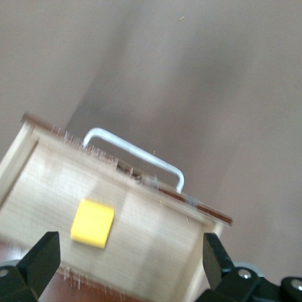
How far apart are the jaw tips and the cube at (92, 223)?
Answer: 19.2 cm.
